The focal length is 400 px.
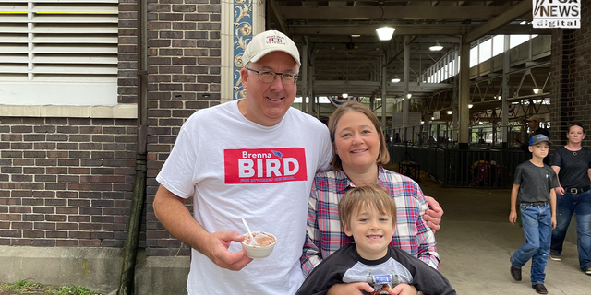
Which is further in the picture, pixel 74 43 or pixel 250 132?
pixel 74 43

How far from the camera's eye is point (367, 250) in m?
1.79

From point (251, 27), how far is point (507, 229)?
6.76 metres

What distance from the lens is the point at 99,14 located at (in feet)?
15.5

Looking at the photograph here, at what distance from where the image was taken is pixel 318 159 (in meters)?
2.05

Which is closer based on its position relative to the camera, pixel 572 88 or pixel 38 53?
pixel 38 53

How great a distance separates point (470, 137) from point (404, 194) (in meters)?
17.3

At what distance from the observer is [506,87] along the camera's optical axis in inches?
853

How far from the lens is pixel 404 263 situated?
184 centimetres

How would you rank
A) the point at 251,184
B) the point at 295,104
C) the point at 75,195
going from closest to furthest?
the point at 251,184, the point at 75,195, the point at 295,104

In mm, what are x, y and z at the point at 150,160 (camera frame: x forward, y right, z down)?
(4477, -1619, 149)

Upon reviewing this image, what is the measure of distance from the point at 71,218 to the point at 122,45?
214 cm

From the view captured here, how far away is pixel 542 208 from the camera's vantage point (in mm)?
4938

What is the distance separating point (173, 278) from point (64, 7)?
341cm

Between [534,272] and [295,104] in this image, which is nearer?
[534,272]

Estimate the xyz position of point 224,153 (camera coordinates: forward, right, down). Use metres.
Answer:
(1.83, -0.32, 0.03)

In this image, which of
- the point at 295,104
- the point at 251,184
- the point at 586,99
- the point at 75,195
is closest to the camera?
the point at 251,184

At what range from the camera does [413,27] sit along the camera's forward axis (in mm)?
14891

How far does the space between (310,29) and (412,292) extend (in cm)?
1351

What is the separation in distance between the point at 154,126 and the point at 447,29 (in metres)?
13.5

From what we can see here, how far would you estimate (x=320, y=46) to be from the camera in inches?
950

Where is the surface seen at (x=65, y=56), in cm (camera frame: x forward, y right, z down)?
(484, -277, -109)

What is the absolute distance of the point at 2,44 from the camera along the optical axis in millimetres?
4855
